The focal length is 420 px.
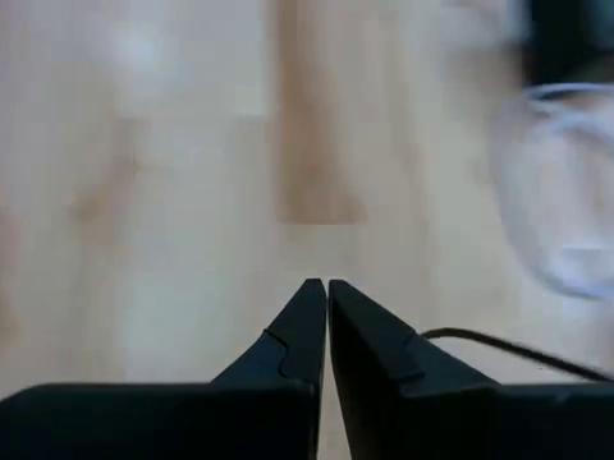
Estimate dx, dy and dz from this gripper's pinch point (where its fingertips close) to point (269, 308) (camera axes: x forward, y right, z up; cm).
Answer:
(11.7, -2.8, -2.5)

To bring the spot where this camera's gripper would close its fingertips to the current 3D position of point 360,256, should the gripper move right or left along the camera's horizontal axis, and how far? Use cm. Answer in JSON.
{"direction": "right", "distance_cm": 2.3}

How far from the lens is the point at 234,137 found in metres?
0.254

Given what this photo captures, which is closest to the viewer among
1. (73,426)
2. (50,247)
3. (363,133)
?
(73,426)

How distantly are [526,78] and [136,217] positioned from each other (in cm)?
28.5

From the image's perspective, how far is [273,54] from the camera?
0.276 metres

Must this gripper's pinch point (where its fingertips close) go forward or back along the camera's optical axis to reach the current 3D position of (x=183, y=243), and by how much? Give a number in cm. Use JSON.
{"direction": "forward", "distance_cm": 12.0}

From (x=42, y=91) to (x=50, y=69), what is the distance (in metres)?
0.016

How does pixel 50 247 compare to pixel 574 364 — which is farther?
pixel 574 364

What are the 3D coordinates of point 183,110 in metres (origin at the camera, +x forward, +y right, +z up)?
(0.254, -0.076, 0.074)

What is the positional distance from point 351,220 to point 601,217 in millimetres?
172

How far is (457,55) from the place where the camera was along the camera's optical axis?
30.1 centimetres

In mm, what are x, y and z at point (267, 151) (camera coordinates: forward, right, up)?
(255, -24, 48)

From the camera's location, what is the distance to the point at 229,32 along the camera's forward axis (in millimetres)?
276

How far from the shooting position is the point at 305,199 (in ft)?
0.818

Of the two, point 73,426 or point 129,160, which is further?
point 129,160

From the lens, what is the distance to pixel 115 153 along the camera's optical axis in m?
0.239

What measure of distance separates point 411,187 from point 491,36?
0.482 feet

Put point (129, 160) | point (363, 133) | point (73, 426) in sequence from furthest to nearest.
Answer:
point (363, 133), point (129, 160), point (73, 426)

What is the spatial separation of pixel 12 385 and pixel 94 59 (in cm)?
19.2

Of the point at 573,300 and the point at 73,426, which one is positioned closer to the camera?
the point at 73,426

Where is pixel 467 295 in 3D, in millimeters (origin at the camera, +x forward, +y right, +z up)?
(248, 94, -39)

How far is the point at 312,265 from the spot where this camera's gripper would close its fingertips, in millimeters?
129

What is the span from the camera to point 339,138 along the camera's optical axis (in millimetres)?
265

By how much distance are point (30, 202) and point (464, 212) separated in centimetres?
25.5

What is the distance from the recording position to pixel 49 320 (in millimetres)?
207

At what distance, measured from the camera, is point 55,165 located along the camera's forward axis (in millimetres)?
231
